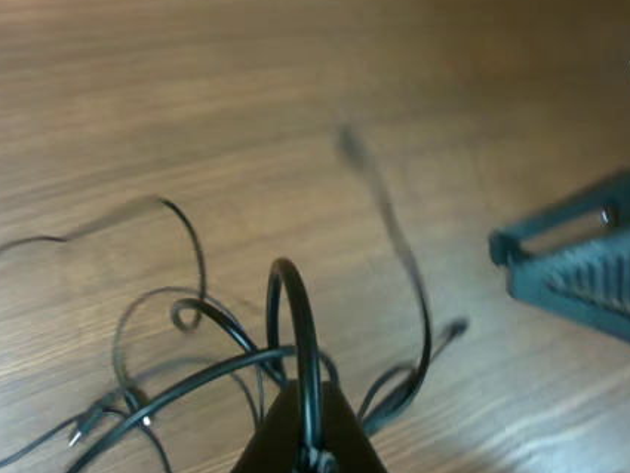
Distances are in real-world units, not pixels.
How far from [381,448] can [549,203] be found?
376mm

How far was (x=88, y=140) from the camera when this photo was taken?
0.469 meters

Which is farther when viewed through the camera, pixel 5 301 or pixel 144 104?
pixel 144 104

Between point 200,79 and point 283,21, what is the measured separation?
13.3cm

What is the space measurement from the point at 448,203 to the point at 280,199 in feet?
0.671

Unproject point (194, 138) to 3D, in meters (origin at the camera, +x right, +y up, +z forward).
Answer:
(-0.125, 0.102, 0.501)

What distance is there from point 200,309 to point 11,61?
0.306m

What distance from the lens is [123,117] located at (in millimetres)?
484

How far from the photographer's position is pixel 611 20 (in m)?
0.760

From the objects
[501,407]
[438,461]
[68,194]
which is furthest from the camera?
[501,407]

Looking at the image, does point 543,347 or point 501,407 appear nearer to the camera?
point 501,407

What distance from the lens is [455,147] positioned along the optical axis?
0.599m

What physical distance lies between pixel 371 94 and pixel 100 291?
1.228 ft

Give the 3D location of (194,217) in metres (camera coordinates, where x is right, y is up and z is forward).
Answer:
(-0.119, 0.019, 0.479)

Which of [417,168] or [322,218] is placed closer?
[322,218]

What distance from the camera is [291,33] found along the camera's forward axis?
1.876ft

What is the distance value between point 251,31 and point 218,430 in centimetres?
43.0

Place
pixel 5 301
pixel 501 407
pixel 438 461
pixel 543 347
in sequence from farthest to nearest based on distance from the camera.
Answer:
pixel 543 347
pixel 501 407
pixel 438 461
pixel 5 301

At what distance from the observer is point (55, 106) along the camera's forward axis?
46.8cm

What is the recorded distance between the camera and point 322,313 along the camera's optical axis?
0.492 meters

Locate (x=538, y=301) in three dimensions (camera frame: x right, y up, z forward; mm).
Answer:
(93, -27, 198)

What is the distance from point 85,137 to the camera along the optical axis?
0.468 meters

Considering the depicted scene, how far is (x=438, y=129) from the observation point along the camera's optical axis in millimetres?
598
